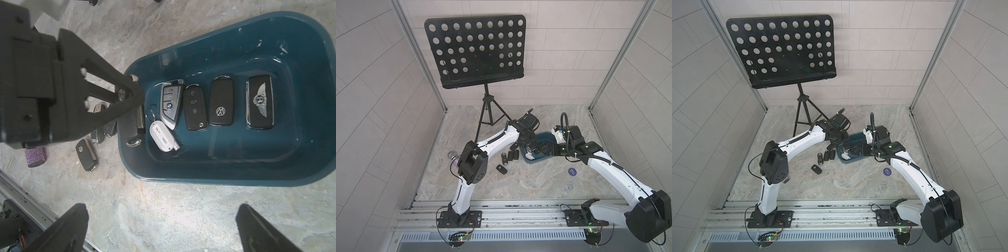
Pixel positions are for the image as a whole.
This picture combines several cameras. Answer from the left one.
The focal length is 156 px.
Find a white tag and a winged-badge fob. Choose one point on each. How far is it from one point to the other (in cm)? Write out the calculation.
White tag: pixel (162, 136), depth: about 26.1 cm
Winged-badge fob: pixel (260, 101), depth: about 19.8 cm
Difference in the image plane: about 13.3 cm
Depth difference = 26.1 - 19.8 = 6.3 cm
Total distance = sqrt(difference in the image plane^2 + depth difference^2) = sqrt(13.3^2 + 6.3^2) = 14.7 cm
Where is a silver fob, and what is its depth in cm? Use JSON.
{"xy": [171, 104], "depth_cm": 25.9}
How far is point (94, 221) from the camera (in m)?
0.326
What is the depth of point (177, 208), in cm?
25.3
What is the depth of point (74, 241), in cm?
8.1
